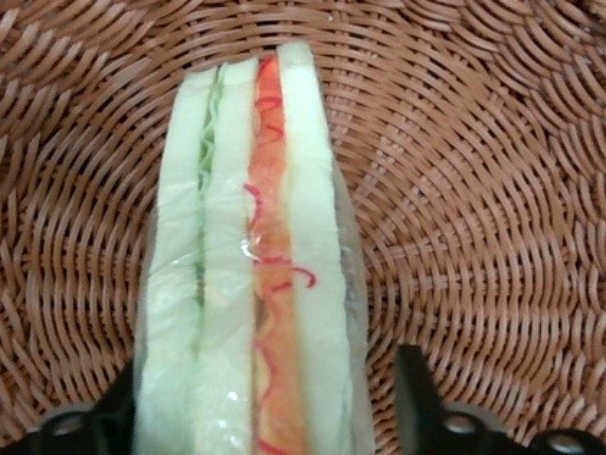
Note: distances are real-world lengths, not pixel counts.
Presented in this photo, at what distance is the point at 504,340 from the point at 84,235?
169mm

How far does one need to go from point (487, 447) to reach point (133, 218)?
0.16m

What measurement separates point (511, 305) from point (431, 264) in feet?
0.12

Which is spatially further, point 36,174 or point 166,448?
point 36,174

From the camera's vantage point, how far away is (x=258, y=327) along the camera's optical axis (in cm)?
13.0

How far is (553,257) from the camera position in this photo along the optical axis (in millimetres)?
212

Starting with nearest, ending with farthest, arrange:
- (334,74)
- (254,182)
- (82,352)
1. (254,182)
2. (334,74)
3. (82,352)

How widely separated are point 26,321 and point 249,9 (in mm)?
150

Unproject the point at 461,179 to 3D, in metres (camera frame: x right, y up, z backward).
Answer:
(0.061, 0.019, -0.212)

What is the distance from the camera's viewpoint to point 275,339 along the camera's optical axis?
12.9 cm

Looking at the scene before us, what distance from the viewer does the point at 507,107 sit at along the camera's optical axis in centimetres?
20.4

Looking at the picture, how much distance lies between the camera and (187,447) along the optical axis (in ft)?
0.40

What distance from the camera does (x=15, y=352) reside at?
0.736 feet

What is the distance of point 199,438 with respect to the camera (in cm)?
12.2

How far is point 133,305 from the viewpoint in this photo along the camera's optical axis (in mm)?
224

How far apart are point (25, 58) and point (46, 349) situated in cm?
11.2

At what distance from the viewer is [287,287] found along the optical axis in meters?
0.13

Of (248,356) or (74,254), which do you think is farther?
(74,254)

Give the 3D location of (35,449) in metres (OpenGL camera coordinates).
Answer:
(-0.051, -0.042, -0.111)

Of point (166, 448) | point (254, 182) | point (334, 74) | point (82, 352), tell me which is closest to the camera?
point (166, 448)

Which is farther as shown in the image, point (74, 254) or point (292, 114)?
point (74, 254)

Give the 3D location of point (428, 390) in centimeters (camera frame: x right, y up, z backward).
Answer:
(2.9, -3.7, -13.0)

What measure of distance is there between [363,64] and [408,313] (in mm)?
98
